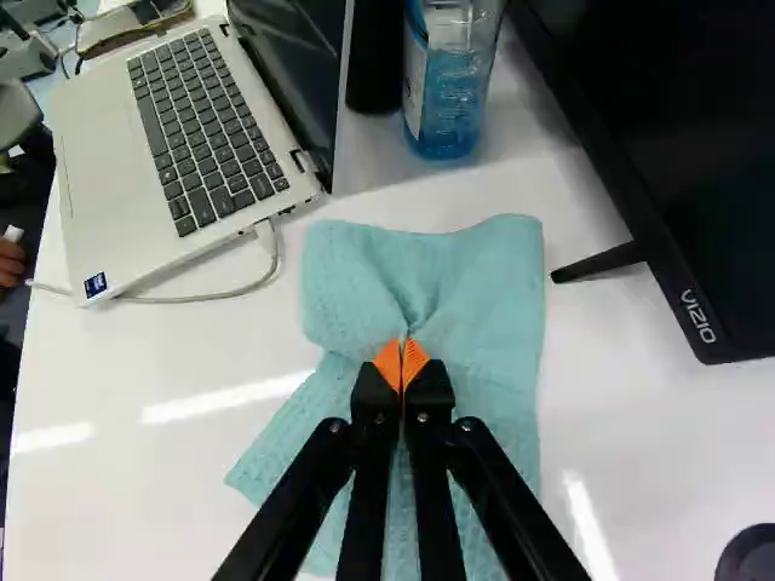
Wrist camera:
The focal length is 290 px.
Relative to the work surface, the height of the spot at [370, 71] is 4.0 centimeters.
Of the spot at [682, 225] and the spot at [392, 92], the spot at [392, 92] is lower.
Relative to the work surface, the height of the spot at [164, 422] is 0.0 centimeters.
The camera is 21.7 centimeters above the work surface.
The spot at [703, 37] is 13.3 centimeters above the work surface.
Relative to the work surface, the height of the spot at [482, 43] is 8.7 centimeters.
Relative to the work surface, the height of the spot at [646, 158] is 7.5 centimeters.
